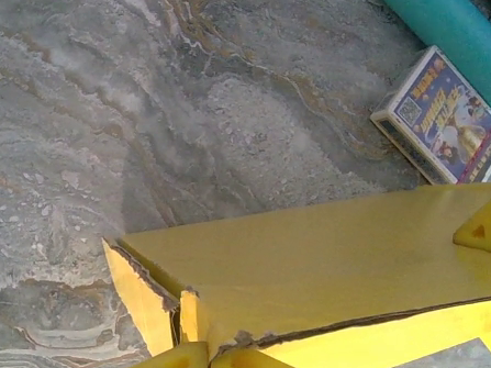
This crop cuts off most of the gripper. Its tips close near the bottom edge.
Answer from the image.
Operator: vertical gripper-frame offset to the small printed card box at (441, 116)? Use a full sentence.
Robot: In the gripper's frame, the small printed card box at (441, 116) sits relative to its pointing line, up or down, at 0.5 centimetres up.
Operator: State whether the teal cylinder at (457, 29) appears left or right of the gripper. Use a full sentence.
Robot: To bring the tool in line with the teal cylinder at (457, 29), nudge it right.
Operator: Up or down, in the image from the gripper's camera, to point the fingers at the teal cylinder at (457, 29)? Use a full sentence.
Robot: To point straight at the teal cylinder at (457, 29), the robot's hand shifts in its camera picture up.
Operator: Left or right of the claw is the small printed card box at (441, 116)? Use a full sentence.
Robot: The lateral correction needed for the small printed card box at (441, 116) is to the right.
Operator: Estimate how much forward motion is left before the fingertips come level with the small printed card box at (441, 116). Use a full sentence.
Robot: Projected onto the approach axis, the distance from the fingertips to the small printed card box at (441, 116) comes to 20.3 centimetres.
